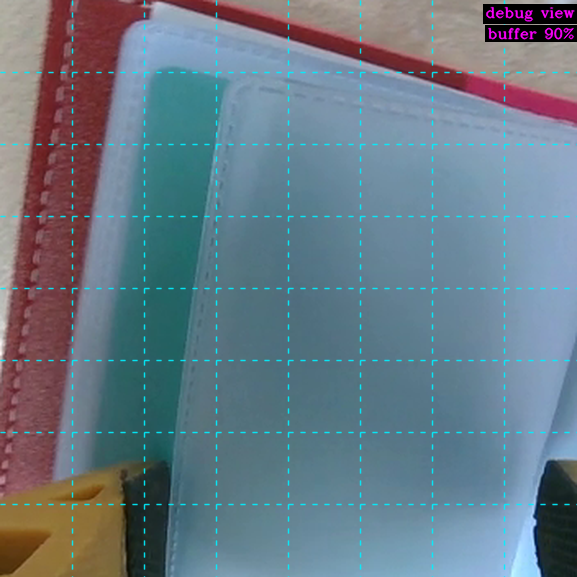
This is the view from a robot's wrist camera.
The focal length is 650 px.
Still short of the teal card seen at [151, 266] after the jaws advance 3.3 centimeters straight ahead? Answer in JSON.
{"result": false}
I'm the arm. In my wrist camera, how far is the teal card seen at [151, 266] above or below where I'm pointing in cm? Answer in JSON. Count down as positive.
{"down_cm": -2.9}
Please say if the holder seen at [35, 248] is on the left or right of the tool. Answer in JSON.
{"result": "left"}
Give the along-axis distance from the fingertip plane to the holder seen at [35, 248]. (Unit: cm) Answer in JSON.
{"result_cm": 2.0}
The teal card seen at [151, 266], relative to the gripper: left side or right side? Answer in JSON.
{"result": "left"}
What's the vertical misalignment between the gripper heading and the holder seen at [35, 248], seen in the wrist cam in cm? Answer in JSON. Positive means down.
{"down_cm": -3.0}
